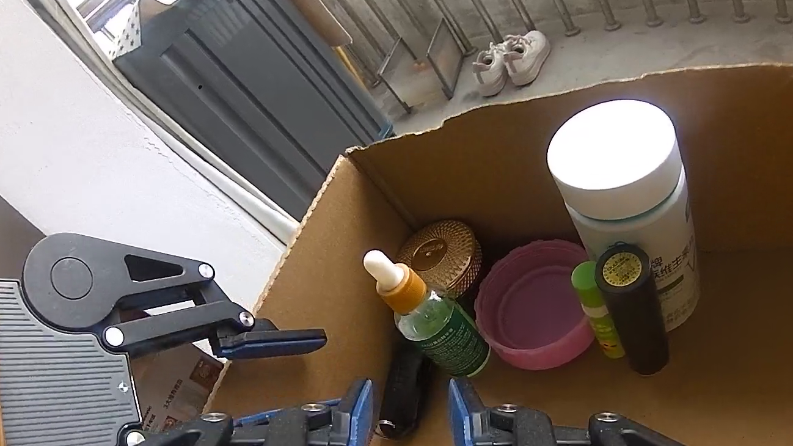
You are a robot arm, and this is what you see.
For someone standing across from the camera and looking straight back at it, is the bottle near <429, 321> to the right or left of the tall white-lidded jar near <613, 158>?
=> right
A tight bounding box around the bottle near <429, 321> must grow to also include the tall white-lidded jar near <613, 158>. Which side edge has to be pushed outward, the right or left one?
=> right
